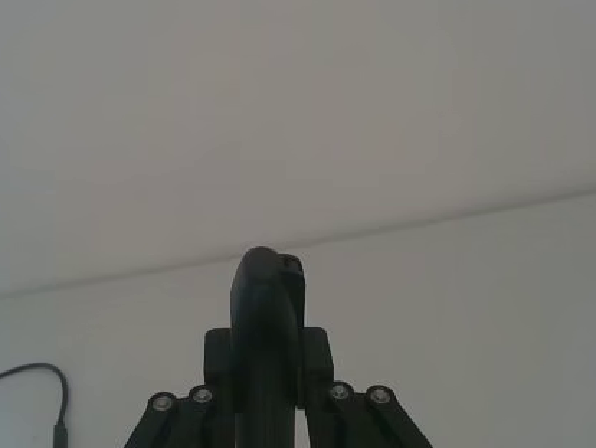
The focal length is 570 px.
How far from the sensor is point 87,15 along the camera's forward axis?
0.491 metres

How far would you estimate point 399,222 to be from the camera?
580 millimetres

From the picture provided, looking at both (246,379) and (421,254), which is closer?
(246,379)

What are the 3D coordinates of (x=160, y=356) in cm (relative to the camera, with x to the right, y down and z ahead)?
(-13.1, 12.7, 53.0)

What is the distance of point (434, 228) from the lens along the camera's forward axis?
536mm

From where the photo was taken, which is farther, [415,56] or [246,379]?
[415,56]

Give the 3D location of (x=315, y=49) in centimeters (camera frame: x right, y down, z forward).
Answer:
(1.4, -14.8, 48.6)

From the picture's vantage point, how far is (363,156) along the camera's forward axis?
21.42 inches

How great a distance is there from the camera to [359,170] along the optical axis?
21.80 inches

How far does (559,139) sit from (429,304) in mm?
186

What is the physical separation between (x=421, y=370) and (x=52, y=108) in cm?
42.9

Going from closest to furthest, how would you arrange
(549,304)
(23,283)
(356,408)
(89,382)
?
(356,408), (549,304), (89,382), (23,283)

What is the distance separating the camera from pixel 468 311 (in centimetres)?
44.3

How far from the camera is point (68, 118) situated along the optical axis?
0.562 metres

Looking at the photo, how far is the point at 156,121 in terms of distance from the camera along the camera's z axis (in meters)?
0.551

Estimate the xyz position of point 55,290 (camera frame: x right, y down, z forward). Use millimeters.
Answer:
(-315, 86, 706)

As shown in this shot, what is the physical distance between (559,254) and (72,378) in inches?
17.77

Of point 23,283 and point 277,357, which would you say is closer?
point 277,357

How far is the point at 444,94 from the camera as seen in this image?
49.6 centimetres

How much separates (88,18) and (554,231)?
43.9cm

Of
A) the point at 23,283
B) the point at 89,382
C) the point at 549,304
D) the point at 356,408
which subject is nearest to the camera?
the point at 356,408

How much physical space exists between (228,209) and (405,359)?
0.866 ft

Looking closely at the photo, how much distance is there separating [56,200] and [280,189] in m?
0.266
